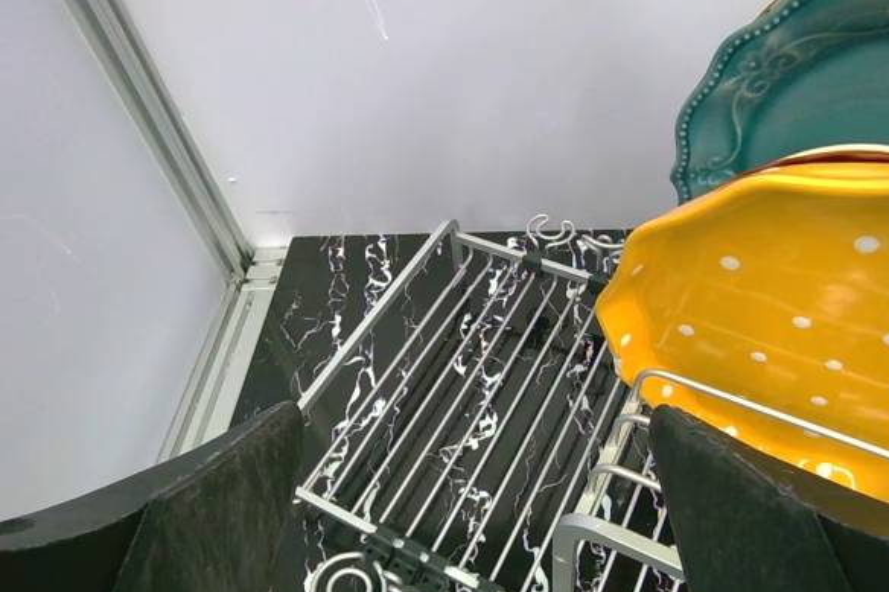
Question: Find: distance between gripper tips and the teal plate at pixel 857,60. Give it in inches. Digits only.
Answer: 10.1

